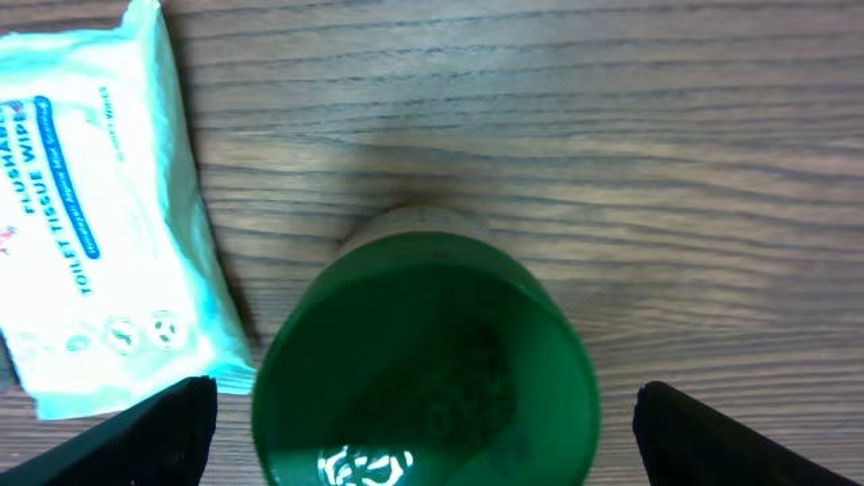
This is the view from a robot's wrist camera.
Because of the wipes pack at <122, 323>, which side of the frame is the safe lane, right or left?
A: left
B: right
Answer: B
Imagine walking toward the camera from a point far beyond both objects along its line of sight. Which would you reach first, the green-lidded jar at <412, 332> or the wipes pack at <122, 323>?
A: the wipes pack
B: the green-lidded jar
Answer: A
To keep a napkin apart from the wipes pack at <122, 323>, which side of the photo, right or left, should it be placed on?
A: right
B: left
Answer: A
